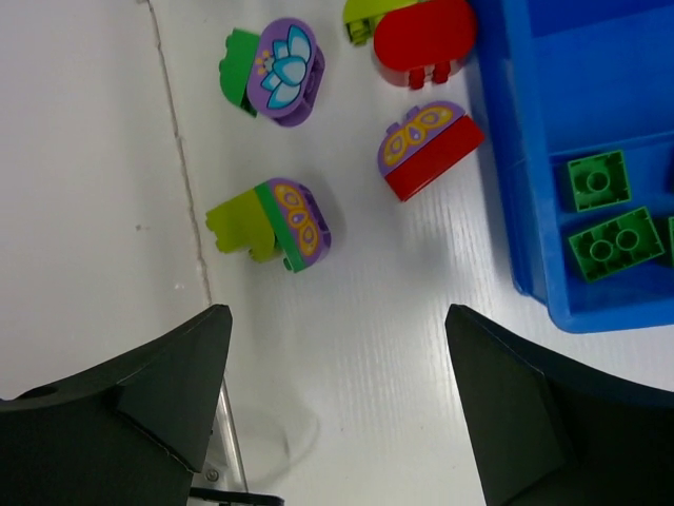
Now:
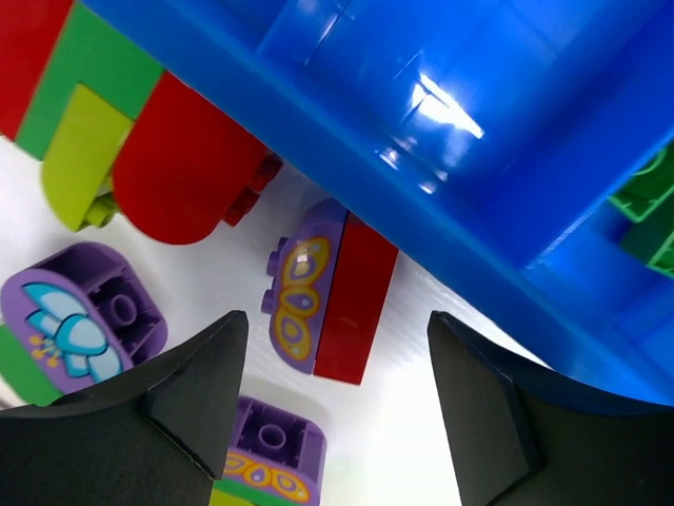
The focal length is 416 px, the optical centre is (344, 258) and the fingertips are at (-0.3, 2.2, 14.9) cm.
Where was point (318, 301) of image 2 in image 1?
[422, 140]
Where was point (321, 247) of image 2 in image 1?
[447, 115]
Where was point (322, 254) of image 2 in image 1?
[444, 119]
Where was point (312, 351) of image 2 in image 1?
[396, 164]
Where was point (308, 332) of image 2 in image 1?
[403, 152]
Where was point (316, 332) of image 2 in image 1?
[407, 155]
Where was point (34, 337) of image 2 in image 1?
[266, 52]
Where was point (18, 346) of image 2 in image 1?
[254, 50]
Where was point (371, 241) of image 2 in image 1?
[468, 132]
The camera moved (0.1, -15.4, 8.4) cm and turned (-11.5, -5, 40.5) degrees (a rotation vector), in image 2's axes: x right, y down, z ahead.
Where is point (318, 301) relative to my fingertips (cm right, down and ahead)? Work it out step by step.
Same point in image 1: (422, 140)
Lens distortion: small
With the camera's turn undone = (422, 140) rotated by (11.5, 5, -40.5) degrees = (330, 9)
Parallax in y = 9 - 301 = -292 px
Pixels from centre = 9 - 258 = -249 px
Depth = (focal length * move down - pixels from centre * move ahead) / parallax = (416 * (-15.4) - (-249) * 8.4) / (-292) = (-6406.4 - (-2091.6)) / (-292) = -4314.8 / (-292) = 14.8 cm
Right of the camera = (x - centre x) * depth / focal length = (318 - 344) * 14.8 / 416 = -0.9 cm
Down from the camera = (y - centre y) * depth / focal length = (301 - 258) * 14.8 / 416 = 1.5 cm
From the fingertips = (right, down, depth) - fingertips = (-0.9, 1.5, 14.8) - (-0.3, 2.2, 14.9) = (-0.6, -0.7, -0.1) cm
Between the fingers? yes
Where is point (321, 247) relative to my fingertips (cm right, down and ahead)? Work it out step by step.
Same point in image 1: (447, 115)
Lens distortion: small
With the camera's turn undone = (447, 115) rotated by (11.5, 5, -40.5) degrees = (332, -35)
Parallax in y = -35 - 247 = -282 px
Pixels from centre = -35 - 258 = -293 px
Depth = (focal length * move down - pixels from centre * move ahead) / parallax = (416 * (-15.4) - (-293) * 8.4) / (-282) = (-6406.4 - (-2461.2)) / (-282) = -3945.2 / (-282) = 14.0 cm
Right of the camera = (x - centre x) * depth / focal length = (321 - 344) * 14.0 / 416 = -0.8 cm
Down from the camera = (y - centre y) * depth / focal length = (247 - 258) * 14.0 / 416 = -0.4 cm
From the fingertips = (right, down, depth) - fingertips = (-0.8, -0.4, 14.0) - (-0.3, 2.2, 14.9) = (-0.5, -2.6, -0.9) cm
Between the fingers? no
